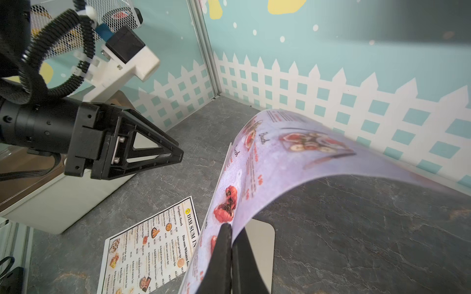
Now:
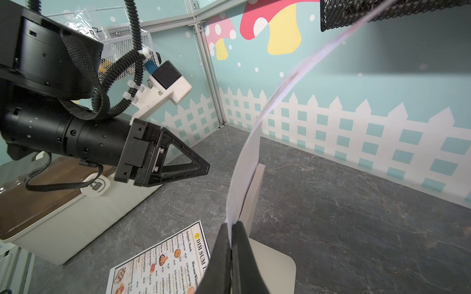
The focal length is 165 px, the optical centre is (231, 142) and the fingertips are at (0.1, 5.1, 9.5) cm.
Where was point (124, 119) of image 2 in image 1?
[78, 100]
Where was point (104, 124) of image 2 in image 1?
[48, 107]
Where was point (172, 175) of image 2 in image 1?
[138, 164]
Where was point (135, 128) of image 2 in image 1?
[83, 115]
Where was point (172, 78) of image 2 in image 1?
[133, 49]
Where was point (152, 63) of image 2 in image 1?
[106, 27]
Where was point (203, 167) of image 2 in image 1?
[175, 155]
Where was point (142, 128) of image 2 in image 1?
[92, 114]
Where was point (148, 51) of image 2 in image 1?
[95, 12]
